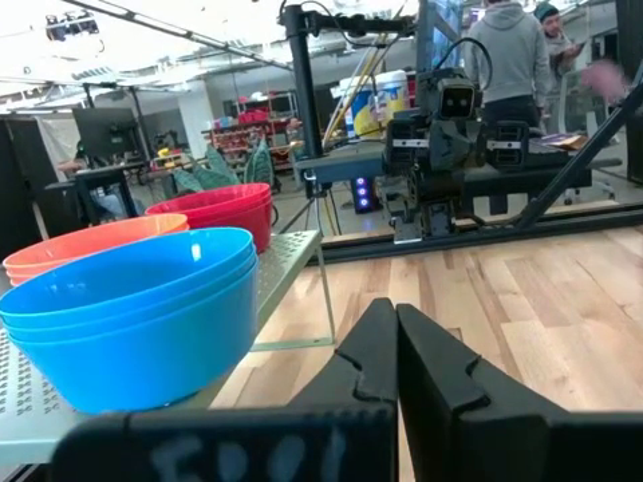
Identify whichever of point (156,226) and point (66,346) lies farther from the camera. Point (156,226) lies farther out.
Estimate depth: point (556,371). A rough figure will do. Depth: 0.42 metres.
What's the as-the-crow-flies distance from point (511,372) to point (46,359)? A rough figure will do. It's about 0.41 metres.
